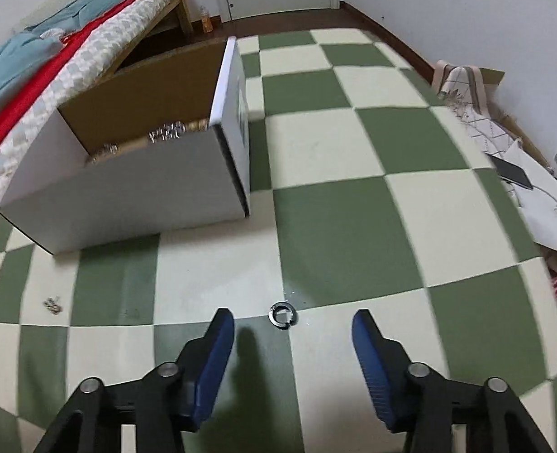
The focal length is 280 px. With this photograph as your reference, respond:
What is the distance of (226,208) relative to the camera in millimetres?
159

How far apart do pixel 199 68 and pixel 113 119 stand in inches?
3.73

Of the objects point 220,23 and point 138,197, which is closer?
point 138,197

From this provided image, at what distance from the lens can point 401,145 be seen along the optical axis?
7.49 inches

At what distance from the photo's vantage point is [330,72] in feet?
0.85

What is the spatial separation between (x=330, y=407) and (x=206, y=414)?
0.07 metres

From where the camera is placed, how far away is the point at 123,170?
12.2 centimetres

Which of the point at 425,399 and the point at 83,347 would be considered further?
the point at 83,347

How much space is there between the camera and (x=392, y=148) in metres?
0.19

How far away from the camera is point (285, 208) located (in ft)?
0.56

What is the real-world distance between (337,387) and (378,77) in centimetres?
27.7

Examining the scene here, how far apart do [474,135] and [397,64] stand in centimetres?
42.5

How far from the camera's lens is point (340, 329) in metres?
0.13

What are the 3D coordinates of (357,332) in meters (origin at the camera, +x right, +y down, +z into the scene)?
(0.031, 0.042, 0.102)

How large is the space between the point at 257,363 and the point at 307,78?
0.26 metres

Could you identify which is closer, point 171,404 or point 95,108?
point 171,404

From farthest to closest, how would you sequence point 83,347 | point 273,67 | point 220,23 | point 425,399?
point 220,23 > point 273,67 > point 83,347 > point 425,399

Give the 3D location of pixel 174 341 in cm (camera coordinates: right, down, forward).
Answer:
(-5.7, 6.1, 13.4)

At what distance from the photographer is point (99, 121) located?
0.21 meters

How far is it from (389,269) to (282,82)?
0.21 meters

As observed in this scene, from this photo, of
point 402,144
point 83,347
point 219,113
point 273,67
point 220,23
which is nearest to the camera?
point 219,113

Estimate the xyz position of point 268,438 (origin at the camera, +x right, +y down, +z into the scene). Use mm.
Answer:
(-6, 99, 104)

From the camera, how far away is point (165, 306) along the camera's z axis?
14.6cm
